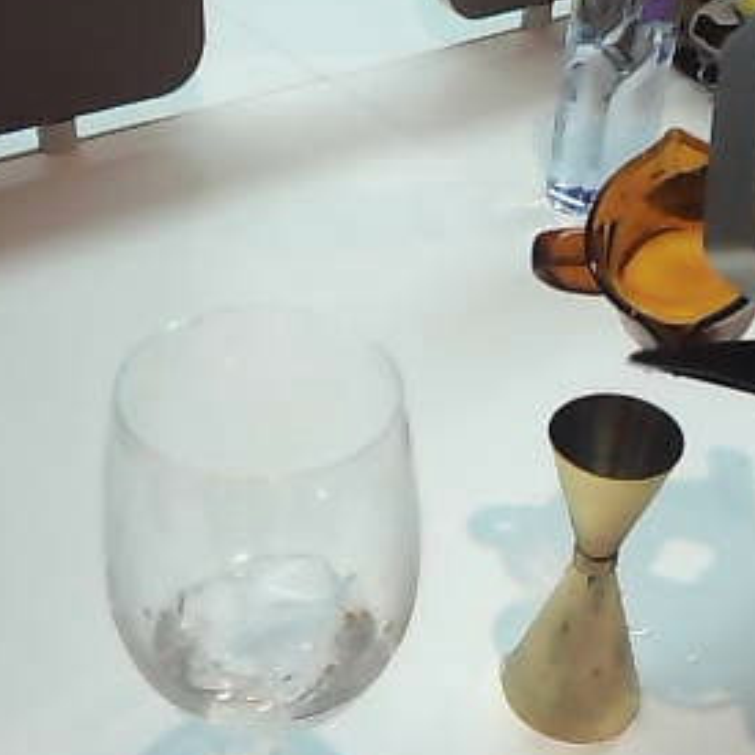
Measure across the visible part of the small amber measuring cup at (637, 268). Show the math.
True size ≈ 5.6 cm
Edges: (612, 177), (658, 344)
Size in pixels = √((658 − 612)² + (344 − 177)²) = 173 px
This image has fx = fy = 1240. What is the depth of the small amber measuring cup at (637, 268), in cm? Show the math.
Depth = focal length × true size ÷ size in pixels = 1240 × 5.6 ÷ 173 = 40.1 cm
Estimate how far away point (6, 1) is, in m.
0.69
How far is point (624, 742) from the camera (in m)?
0.46
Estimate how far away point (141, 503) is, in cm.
26.8
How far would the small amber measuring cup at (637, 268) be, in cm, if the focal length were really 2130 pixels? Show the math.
Depth = focal length × true size ÷ size in pixels = 2130 × 5.6 ÷ 173 = 68.9 cm
